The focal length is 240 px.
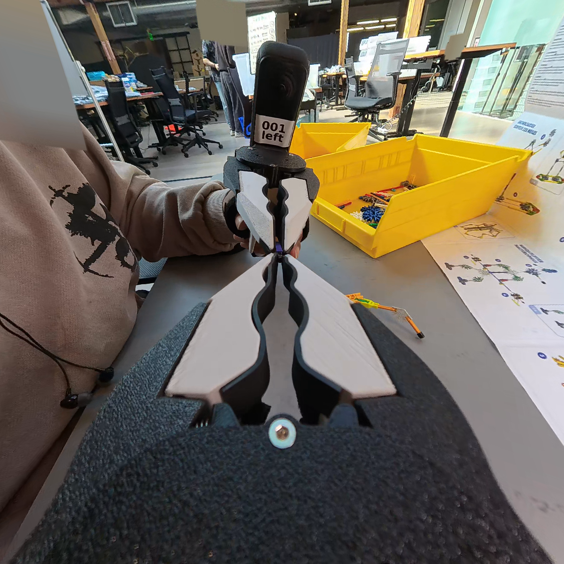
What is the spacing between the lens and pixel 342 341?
0.079 m

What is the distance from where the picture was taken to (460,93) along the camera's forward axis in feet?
8.360

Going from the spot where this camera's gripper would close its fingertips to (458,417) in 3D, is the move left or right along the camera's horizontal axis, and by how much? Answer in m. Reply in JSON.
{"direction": "right", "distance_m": 0.044}

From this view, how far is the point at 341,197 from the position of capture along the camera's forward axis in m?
0.500

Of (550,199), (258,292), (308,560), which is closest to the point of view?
(308,560)

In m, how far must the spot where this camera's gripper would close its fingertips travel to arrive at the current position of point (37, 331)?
0.222

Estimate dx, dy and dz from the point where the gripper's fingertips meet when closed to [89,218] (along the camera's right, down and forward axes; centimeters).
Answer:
(-22.5, -5.9, 12.3)

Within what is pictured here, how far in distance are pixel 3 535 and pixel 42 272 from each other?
0.196 metres

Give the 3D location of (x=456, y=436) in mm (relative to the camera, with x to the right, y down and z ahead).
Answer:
(41, 36, 55)

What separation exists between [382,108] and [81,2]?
259.97 inches

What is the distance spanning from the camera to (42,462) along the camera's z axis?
0.653ft

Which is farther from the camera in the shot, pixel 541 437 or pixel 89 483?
pixel 541 437

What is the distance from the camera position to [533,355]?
0.227m

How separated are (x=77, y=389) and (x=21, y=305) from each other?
88mm

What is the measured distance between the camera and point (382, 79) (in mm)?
3049

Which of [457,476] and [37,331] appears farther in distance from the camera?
[37,331]

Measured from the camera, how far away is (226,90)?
3.235 m

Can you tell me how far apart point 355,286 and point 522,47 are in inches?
241.01

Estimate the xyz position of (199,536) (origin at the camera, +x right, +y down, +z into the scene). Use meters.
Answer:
(-0.013, 0.042, 0.039)

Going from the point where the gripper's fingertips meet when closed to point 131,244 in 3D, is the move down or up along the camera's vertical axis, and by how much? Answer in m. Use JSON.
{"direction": "up", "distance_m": 0.044}

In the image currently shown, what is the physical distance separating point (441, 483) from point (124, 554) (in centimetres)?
5.6

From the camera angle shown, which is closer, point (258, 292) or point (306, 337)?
point (306, 337)

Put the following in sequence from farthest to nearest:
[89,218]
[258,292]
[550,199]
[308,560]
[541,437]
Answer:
[550,199]
[89,218]
[541,437]
[258,292]
[308,560]

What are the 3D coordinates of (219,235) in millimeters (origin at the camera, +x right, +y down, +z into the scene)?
(-93, -69, 352)

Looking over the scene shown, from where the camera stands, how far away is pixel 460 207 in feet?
1.228

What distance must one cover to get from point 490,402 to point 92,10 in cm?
828.8

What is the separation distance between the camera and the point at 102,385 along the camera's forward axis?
235 millimetres
